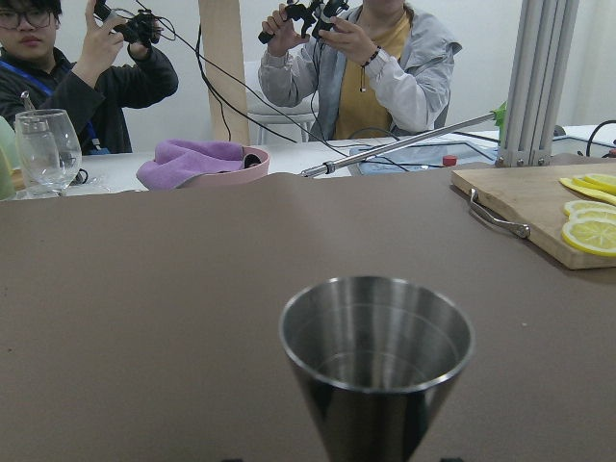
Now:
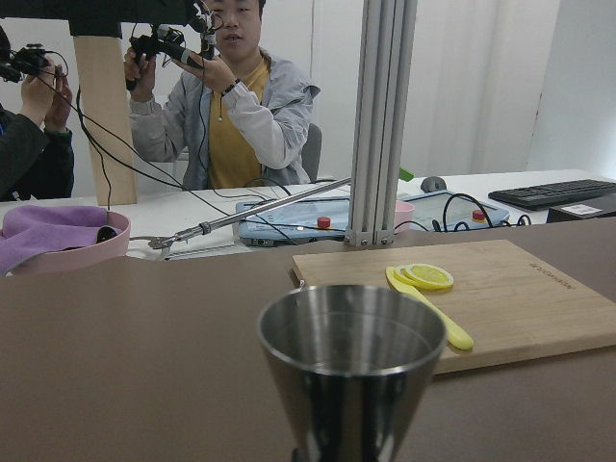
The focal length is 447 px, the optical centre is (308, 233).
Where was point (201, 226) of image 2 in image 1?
[326, 165]
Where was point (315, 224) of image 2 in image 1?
[440, 163]
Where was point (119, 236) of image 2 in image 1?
[263, 164]
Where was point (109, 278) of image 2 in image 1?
[274, 190]
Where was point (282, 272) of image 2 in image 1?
[442, 187]
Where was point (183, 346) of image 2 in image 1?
[372, 238]
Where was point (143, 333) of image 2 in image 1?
[329, 229]
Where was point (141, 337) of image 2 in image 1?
[328, 231]
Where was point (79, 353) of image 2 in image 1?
[276, 241]
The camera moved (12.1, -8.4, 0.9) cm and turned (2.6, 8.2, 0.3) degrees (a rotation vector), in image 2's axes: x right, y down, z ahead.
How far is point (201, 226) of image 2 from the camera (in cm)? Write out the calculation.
Same point in image 1: (326, 165)
Lens distortion: small
With the camera's turn undone = (326, 165) rotated by (-2.6, -8.2, -0.3) degrees = (262, 185)
Disparity in x = 262 − 201 = 61 px
Pixels from centre = 262 − 308 = -46 px
Depth = (focal length × move right − pixels from centre × move ahead) ÷ disparity = (447 × 12.1 − (-46) × 0.9) ÷ 61 = (5408.7 − (-41.4)) ÷ 61 = 5450.1 ÷ 61 = 89.3 cm
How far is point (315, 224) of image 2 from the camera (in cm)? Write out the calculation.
Same point in image 1: (440, 163)
Lens distortion: small
With the camera's turn undone = (440, 163) rotated by (-2.6, -8.2, -0.3) degrees = (372, 185)
Disparity in x = 372 − 315 = 57 px
Pixels from centre = 372 − 308 = 64 px
Depth = (focal length × move right − pixels from centre × move ahead) ÷ disparity = (447 × 12.1 − 64 × 0.9) ÷ 57 = (5408.7 − 57.6) ÷ 57 = 5351.1 ÷ 57 = 93.9 cm
